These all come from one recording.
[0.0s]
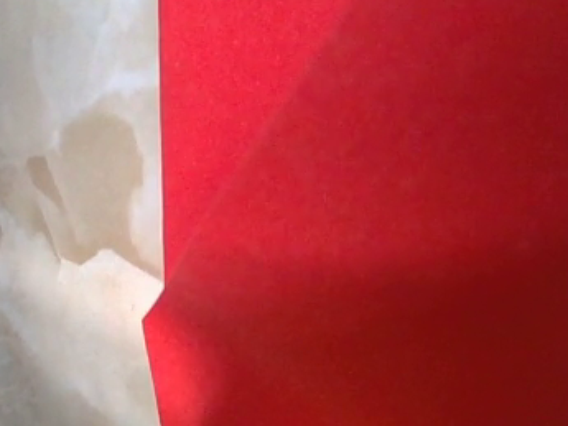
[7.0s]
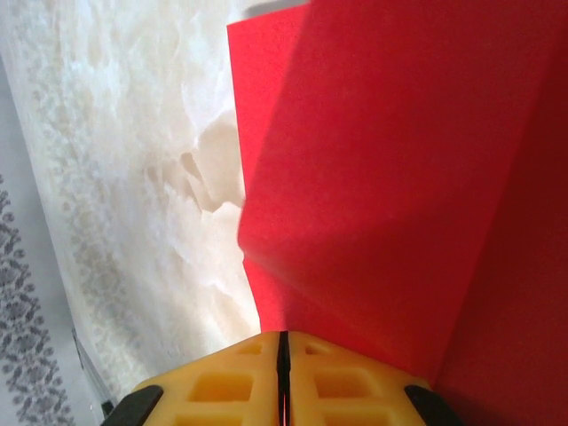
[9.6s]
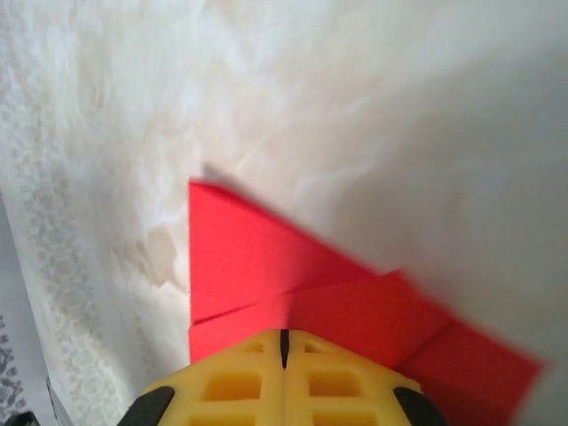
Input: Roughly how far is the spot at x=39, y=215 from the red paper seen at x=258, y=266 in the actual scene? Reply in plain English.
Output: Straight line: 32.7 cm.
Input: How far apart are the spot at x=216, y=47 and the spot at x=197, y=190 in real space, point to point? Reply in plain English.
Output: ~4.1 cm
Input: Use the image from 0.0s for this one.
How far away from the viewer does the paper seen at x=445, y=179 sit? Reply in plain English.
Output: It's about 6.2 cm away.
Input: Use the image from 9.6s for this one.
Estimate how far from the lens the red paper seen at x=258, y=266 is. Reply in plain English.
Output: Somewhere near 9.5 cm.
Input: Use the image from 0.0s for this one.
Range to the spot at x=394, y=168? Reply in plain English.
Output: The camera is 6.5 cm from the spot at x=394, y=168.
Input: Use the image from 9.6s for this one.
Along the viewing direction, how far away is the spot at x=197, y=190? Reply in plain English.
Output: It's about 10.8 cm away.
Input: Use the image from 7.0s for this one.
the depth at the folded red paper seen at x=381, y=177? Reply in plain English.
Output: Roughly 6.4 cm.
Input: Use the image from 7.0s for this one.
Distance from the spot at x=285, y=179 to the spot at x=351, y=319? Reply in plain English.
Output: Looks like 3.5 cm.
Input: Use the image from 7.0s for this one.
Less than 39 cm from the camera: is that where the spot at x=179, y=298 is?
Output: Yep.
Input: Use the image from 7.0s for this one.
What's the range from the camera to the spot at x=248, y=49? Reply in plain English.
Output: I'd estimate 8.2 cm.
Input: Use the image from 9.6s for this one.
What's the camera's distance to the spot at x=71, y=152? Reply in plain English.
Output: I'd estimate 21.0 cm.
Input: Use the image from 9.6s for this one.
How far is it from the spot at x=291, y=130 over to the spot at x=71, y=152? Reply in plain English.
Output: It's about 18.5 cm.
